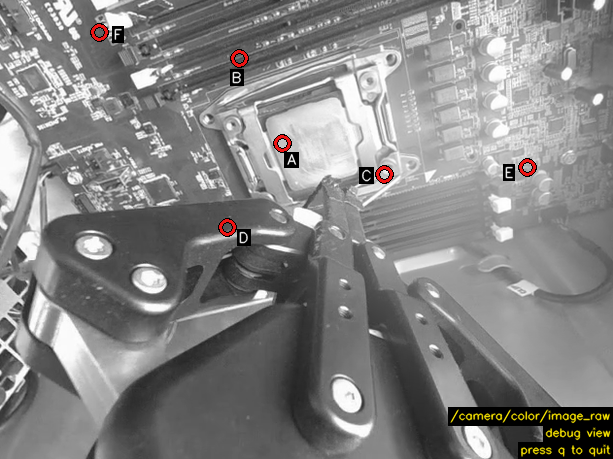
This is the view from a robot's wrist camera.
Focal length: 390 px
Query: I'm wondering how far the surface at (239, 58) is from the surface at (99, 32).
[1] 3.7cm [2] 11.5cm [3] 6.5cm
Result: [3] 6.5cm
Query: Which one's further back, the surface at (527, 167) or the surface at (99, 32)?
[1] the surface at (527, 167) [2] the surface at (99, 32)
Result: [1] the surface at (527, 167)
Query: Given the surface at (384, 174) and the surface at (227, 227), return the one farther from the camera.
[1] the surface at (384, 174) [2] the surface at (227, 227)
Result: [1] the surface at (384, 174)
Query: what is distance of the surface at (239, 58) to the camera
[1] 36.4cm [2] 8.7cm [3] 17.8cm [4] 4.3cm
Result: [3] 17.8cm
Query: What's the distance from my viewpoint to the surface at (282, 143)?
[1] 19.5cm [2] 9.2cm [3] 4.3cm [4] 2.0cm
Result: [1] 19.5cm
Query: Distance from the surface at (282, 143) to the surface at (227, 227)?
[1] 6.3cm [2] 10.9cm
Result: [2] 10.9cm
